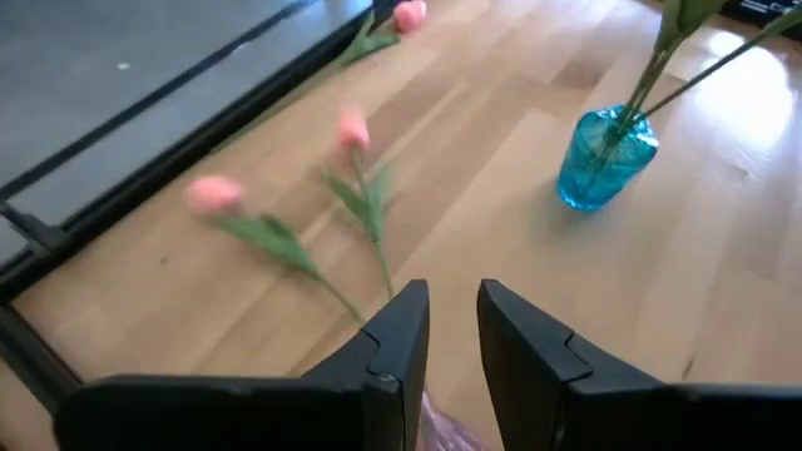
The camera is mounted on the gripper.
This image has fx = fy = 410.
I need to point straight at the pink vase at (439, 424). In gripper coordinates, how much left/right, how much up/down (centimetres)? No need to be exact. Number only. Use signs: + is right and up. [+2, -19]
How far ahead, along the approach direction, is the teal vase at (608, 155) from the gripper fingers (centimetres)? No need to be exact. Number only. 25
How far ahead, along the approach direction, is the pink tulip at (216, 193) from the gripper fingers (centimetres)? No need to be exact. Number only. 31
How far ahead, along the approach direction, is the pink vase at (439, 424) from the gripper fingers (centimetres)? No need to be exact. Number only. 15
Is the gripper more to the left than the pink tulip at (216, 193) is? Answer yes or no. No
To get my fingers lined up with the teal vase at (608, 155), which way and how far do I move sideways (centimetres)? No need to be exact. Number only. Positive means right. +16
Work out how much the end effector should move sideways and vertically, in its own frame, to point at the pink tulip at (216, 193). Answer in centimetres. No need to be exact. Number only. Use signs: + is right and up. [-21, -5]
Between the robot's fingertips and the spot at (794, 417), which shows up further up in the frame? The robot's fingertips
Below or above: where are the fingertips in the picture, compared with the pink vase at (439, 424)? Above
